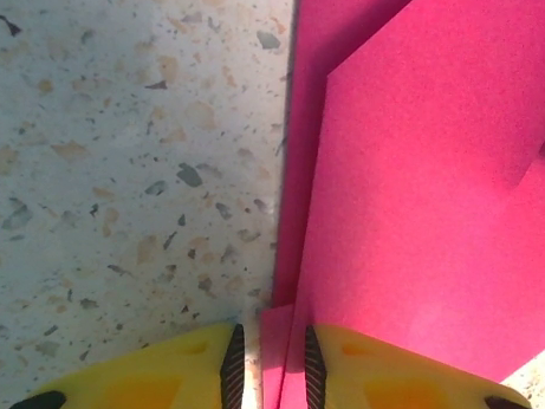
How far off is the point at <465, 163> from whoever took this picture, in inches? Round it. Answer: 4
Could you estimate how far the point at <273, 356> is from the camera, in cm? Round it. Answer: 10
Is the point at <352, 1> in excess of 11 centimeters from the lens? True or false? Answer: False
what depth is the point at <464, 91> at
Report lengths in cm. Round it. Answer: 10
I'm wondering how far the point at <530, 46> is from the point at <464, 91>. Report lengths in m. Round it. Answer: 0.02
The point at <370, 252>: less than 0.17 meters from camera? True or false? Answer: True
